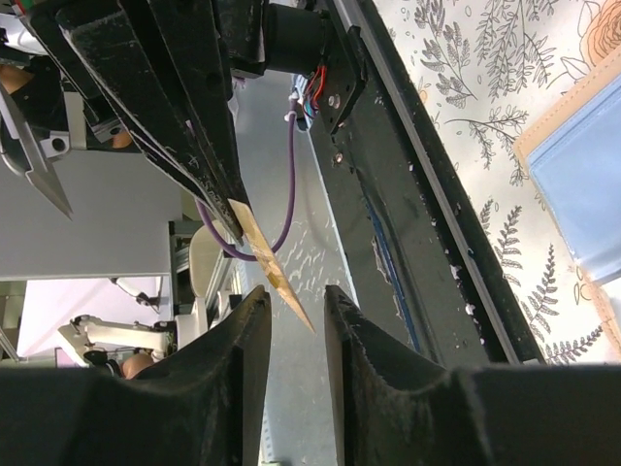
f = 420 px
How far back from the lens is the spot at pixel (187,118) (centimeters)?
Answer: 17.9
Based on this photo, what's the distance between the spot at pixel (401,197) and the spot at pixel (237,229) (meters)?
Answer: 0.164
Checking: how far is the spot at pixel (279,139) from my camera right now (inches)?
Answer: 22.9
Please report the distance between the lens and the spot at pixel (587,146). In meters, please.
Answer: 0.188
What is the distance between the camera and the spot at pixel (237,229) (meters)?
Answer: 0.207
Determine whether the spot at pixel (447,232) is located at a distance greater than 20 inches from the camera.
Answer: No.
